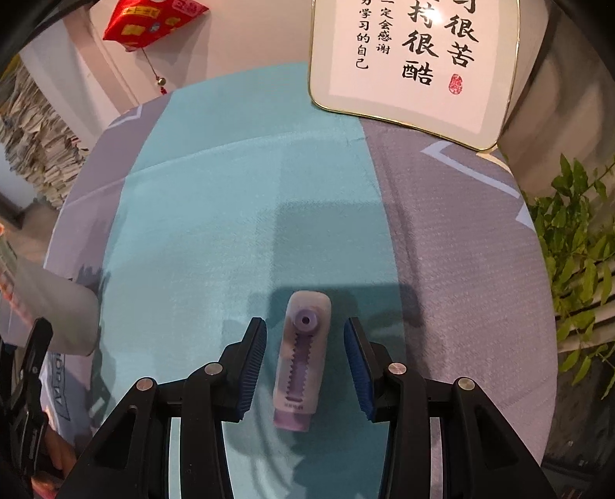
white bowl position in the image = no white bowl in view
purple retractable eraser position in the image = (x=303, y=365)
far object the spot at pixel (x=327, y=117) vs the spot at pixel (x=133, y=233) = spot at pixel (x=327, y=117)
